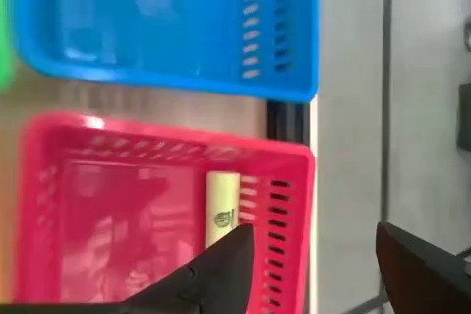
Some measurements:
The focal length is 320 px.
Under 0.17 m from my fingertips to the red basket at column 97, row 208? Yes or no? Yes
